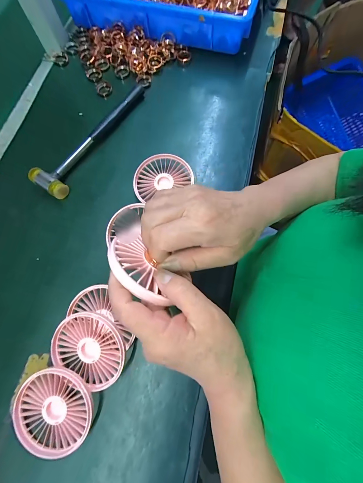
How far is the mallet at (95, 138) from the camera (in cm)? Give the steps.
Edge pixels: (29, 180), (145, 89)
Physical size ≈ 24.0 cm
Apparent size = √((145 − 29)² + (180 − 89)²) = 147 px
Focal length ≈ 230 px
Distance from the camera = focal length × physical size / apparent size = 230 × 24.0 / 147 = 37.6 cm
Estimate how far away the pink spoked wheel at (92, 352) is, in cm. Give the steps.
Edge pixels: (91, 312), (91, 392)
Physical size ≈ 9.2 cm
Apparent size = 392 − 312 = 80 px
Distance from the camera = focal length × physical size / apparent size = 230 × 9.2 / 80 = 26.4 cm
